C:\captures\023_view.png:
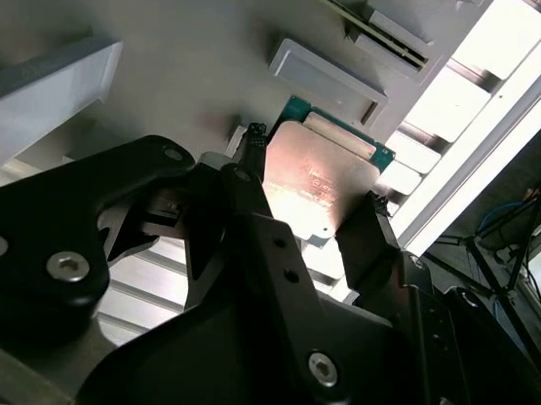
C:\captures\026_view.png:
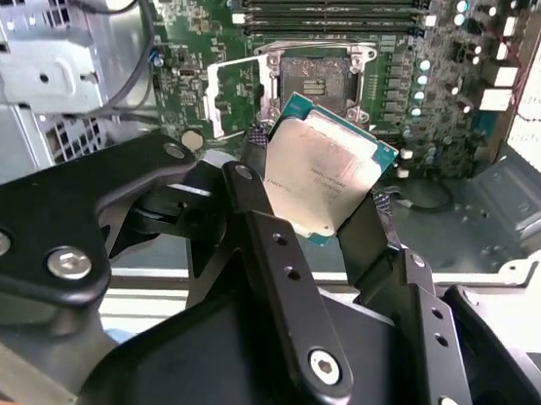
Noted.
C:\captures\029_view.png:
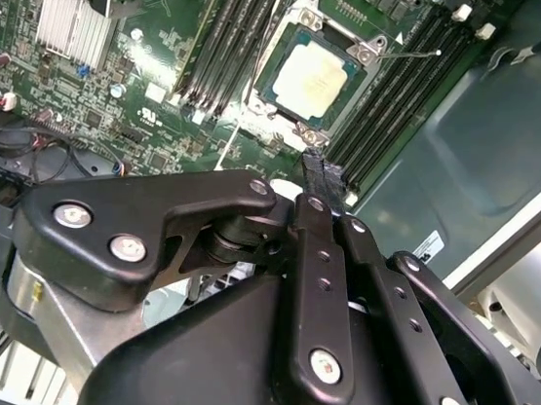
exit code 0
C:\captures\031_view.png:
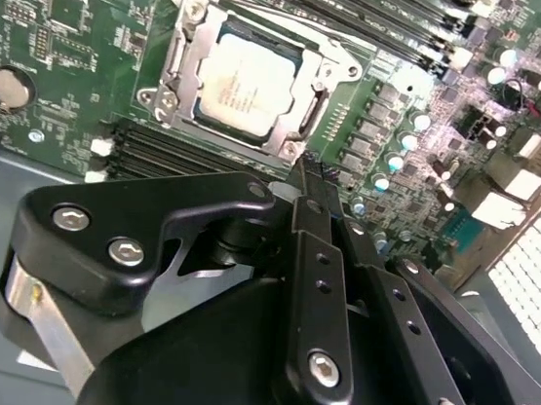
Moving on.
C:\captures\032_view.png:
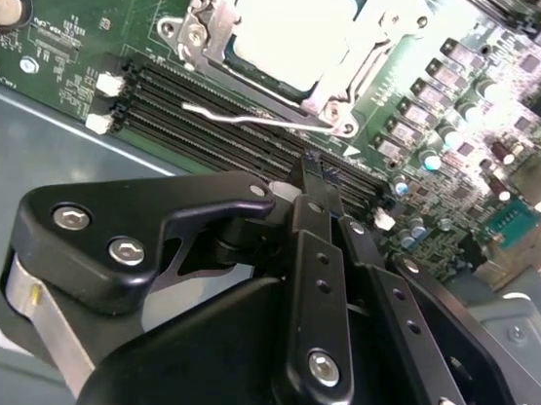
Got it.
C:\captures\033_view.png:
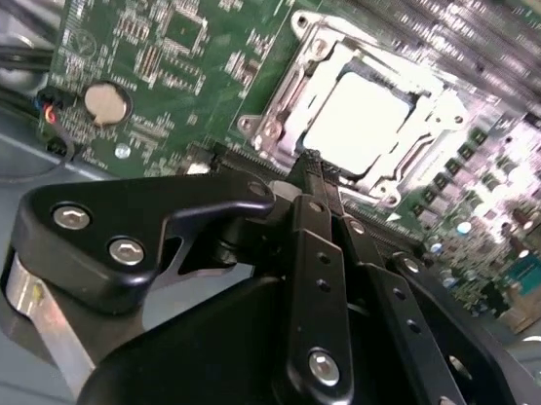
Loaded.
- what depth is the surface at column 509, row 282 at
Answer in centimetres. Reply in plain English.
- Seen from the camera, the surface at column 509, row 282 lies at a depth of 25.1 centimeters.
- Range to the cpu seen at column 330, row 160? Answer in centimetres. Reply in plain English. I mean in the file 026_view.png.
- Along the camera's viewing axis, the cpu seen at column 330, row 160 is 13.9 centimeters out.
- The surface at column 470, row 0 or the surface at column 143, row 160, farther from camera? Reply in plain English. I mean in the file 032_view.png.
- When the surface at column 470, row 0 and the surface at column 143, row 160 are compared by camera distance, the farther is the surface at column 143, row 160.
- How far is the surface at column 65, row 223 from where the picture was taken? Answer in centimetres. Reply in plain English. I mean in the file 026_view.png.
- The camera sees the surface at column 65, row 223 at a depth of 7.0 centimeters.
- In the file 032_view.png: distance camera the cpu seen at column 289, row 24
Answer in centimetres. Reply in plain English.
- The camera is separated from the cpu seen at column 289, row 24 by 15.9 centimeters.
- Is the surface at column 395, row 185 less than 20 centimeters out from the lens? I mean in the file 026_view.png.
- no
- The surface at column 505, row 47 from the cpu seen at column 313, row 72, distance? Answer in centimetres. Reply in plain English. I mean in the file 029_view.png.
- The distance from the surface at column 505, row 47 to the cpu seen at column 313, row 72 is 12.4 centimeters.
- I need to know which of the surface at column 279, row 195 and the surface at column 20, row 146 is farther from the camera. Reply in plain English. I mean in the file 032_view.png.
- Out of the surface at column 279, row 195 and the surface at column 20, row 146, the one further from the camera is the surface at column 20, row 146.
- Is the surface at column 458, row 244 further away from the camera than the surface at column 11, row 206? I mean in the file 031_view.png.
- yes
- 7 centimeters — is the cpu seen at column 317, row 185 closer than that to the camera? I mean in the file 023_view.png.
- no
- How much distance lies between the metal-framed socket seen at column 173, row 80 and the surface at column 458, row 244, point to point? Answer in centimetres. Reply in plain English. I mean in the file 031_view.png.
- The segment joining the metal-framed socket seen at column 173, row 80 and the surface at column 458, row 244 has a length of 19.6 centimeters.
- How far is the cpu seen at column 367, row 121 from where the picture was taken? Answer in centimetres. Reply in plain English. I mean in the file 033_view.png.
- From the lens, the cpu seen at column 367, row 121 is about 19.0 centimeters away.
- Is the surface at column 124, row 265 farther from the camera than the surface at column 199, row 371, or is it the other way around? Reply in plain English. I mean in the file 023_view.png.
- Comparing the surface at column 199, row 371 and the surface at column 124, row 265, the more distant object is the surface at column 124, row 265.
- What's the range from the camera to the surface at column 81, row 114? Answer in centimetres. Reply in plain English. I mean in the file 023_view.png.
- The picture puts the surface at column 81, row 114 at a depth of 21.0 centimeters.
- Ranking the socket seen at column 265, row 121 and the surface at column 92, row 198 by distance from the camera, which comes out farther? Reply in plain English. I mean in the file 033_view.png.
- In terms of distance to the camera, between the socket seen at column 265, row 121 and the surface at column 92, row 198 the larger belongs to the socket seen at column 265, row 121.
